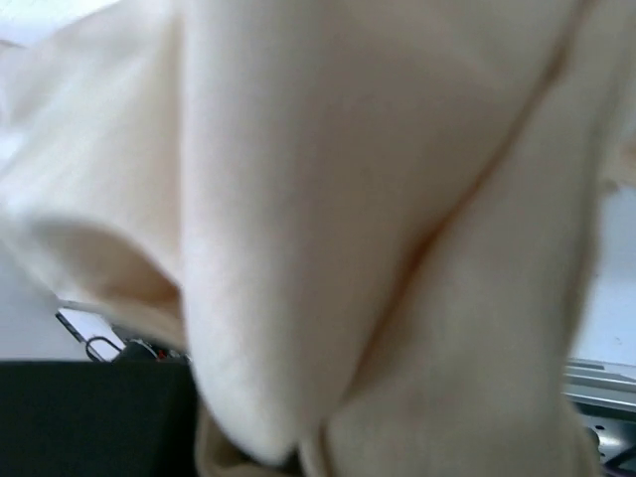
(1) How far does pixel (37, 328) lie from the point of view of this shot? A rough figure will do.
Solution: Roughly 84 centimeters
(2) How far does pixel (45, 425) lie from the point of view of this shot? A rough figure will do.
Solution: Roughly 3 centimeters
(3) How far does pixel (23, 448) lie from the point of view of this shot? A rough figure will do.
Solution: Roughly 3 centimeters
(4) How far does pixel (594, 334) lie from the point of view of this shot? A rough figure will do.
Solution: Roughly 28 centimeters
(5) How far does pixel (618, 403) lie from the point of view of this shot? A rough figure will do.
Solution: Roughly 31 centimeters
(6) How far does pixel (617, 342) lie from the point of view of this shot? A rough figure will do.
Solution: Roughly 27 centimeters
